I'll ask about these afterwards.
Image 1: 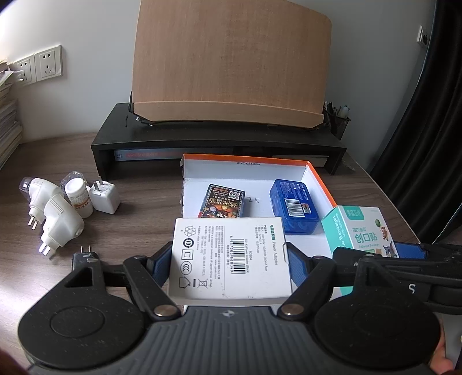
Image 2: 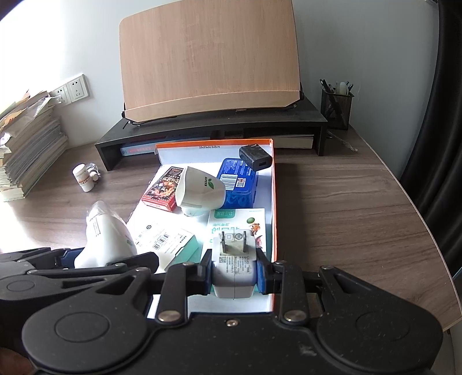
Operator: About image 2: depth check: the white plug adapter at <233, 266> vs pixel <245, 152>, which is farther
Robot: pixel <245, 152>
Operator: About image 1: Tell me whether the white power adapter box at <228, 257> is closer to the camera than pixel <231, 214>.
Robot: yes
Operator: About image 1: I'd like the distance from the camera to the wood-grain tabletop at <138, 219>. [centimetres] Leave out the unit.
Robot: 29.2
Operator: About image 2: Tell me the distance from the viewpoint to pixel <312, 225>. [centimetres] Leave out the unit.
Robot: 28.0
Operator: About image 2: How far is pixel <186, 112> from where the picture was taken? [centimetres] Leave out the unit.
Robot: 40.8
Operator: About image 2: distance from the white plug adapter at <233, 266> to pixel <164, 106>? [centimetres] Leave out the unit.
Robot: 40.0
